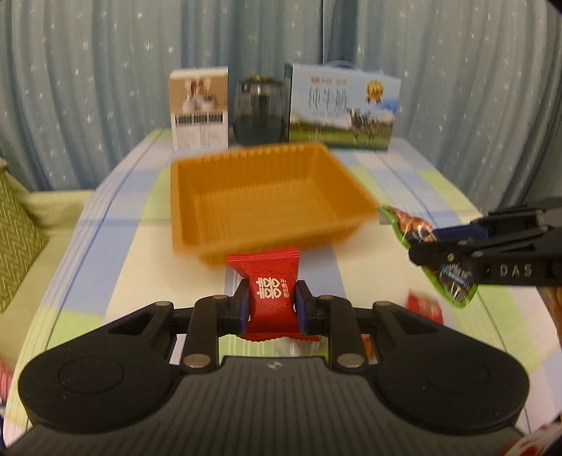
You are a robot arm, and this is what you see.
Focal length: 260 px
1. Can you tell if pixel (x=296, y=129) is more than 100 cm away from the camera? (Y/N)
N.
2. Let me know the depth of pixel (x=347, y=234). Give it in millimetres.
358 mm.
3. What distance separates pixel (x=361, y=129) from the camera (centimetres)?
60.2 cm.
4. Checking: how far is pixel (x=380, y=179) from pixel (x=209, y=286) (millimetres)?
420 mm.
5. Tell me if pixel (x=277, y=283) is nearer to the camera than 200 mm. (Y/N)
Y.
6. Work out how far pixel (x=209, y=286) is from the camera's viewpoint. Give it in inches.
12.2 in.
